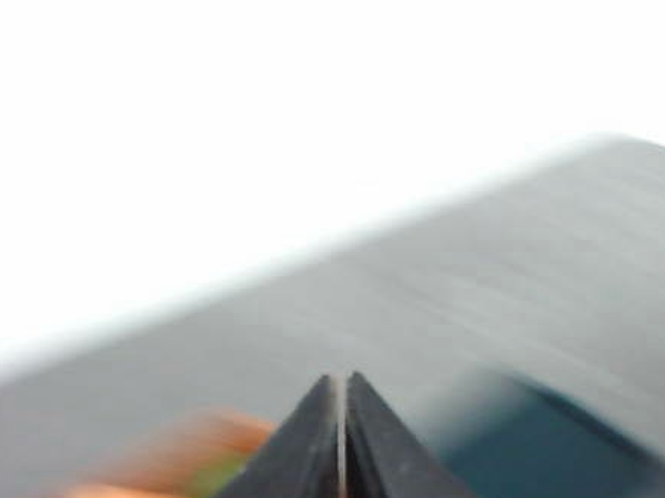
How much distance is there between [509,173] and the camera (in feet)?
3.524

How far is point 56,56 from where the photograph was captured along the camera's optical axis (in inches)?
25.81

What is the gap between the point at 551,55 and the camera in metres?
1.007

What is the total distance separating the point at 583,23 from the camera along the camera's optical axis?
3.322 feet

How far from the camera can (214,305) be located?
0.834 m

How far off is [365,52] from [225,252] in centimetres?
29.6

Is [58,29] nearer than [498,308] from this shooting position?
Yes

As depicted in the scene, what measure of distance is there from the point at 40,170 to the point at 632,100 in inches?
36.60

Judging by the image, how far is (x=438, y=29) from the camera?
0.882 meters

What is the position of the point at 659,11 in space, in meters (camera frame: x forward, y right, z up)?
(1.075, 0.516, 0.375)

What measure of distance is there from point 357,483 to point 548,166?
1.122 m

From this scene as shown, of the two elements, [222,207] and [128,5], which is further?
[222,207]

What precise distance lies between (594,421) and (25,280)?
56.9 cm

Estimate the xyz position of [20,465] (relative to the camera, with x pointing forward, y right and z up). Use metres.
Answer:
(0.656, -0.290, -0.201)

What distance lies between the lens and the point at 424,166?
0.946 metres

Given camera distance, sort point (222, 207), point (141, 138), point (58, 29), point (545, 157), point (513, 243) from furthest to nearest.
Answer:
point (545, 157), point (513, 243), point (222, 207), point (141, 138), point (58, 29)

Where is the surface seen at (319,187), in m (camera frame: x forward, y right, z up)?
(0.861, -0.016, 0.077)

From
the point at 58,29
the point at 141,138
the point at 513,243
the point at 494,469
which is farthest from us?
the point at 513,243

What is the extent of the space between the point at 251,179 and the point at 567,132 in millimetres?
566

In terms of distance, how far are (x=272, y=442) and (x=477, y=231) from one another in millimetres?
917

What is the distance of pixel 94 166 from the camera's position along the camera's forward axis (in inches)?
27.65

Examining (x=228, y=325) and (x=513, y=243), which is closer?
(x=228, y=325)

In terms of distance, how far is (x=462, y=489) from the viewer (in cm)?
8.4
